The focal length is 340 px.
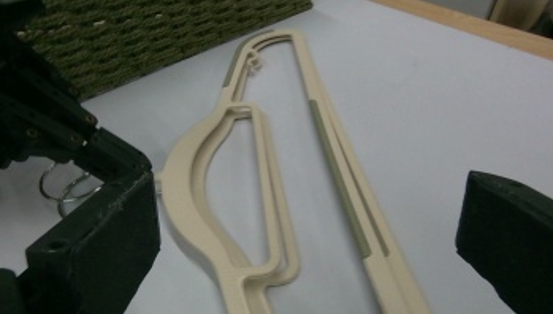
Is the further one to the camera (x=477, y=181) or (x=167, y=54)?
(x=167, y=54)

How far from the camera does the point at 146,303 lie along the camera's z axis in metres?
0.18

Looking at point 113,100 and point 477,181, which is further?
point 113,100

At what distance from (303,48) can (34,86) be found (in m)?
0.25

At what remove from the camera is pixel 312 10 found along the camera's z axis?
44.2cm

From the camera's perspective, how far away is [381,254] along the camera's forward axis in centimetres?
19.3

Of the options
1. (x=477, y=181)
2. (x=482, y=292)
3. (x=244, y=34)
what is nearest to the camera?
(x=477, y=181)

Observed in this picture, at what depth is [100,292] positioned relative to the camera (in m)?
0.07

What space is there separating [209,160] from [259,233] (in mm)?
75

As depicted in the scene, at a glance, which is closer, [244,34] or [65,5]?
[65,5]

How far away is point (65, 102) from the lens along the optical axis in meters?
0.20

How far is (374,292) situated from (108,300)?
0.481ft

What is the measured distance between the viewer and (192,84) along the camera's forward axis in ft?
1.09

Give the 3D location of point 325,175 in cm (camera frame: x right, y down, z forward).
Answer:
(3.4, 1.3, 24.1)

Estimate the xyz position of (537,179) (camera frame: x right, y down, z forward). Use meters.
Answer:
(0.175, 0.015, 0.229)

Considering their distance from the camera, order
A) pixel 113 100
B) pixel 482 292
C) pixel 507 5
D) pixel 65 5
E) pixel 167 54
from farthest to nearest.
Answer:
pixel 507 5
pixel 167 54
pixel 113 100
pixel 65 5
pixel 482 292

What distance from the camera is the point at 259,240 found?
0.20m

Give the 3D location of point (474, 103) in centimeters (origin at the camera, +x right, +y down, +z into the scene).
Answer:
(16.7, -4.5, 29.0)

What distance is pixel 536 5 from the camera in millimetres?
1504

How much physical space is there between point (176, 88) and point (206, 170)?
0.12 m

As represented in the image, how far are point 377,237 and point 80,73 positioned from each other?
28.3 centimetres

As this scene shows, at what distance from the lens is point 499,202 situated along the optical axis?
0.08 m

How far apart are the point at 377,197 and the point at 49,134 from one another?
0.645ft
